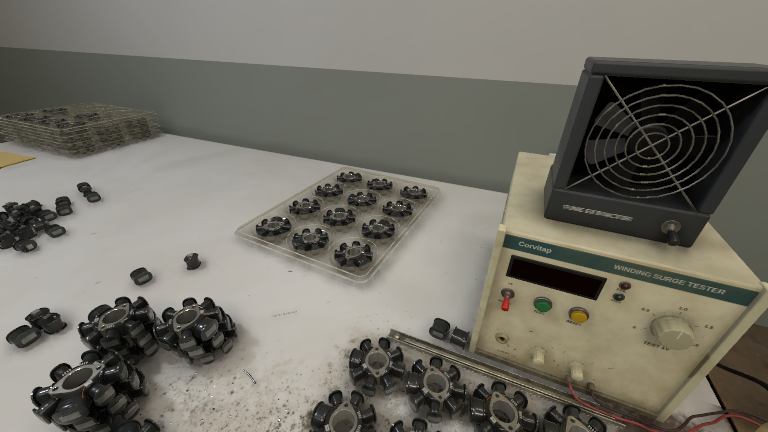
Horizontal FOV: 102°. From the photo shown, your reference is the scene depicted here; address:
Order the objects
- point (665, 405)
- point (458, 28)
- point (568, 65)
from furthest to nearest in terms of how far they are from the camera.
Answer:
1. point (458, 28)
2. point (568, 65)
3. point (665, 405)

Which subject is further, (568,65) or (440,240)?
(568,65)

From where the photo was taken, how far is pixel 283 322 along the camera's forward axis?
0.56 metres

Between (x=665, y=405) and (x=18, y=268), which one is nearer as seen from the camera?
(x=665, y=405)

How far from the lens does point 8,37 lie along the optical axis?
1.75 metres

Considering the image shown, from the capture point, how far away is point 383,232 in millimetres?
778

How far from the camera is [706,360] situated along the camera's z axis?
362mm

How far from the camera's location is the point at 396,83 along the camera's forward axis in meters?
1.06

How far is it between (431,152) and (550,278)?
2.612 feet

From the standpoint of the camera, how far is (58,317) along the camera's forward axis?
53.4cm

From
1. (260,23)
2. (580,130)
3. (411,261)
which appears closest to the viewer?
(580,130)

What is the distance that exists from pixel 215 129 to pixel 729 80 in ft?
5.45

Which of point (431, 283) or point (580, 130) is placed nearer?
point (580, 130)

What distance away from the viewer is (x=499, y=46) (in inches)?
35.54

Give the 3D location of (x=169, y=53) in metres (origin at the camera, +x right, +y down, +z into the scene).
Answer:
(-0.945, -0.716, 1.373)

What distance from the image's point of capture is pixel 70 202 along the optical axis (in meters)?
0.91

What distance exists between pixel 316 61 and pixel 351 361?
104.2cm

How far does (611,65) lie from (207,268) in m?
0.77

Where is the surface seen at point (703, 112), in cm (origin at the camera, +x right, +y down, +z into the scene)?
(34.1, -11.0, 33.2)

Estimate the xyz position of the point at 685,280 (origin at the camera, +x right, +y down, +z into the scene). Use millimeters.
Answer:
(326, 70, 337)

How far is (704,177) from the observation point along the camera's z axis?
0.33m

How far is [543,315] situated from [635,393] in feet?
0.54

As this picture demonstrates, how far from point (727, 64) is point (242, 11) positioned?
135.1 centimetres
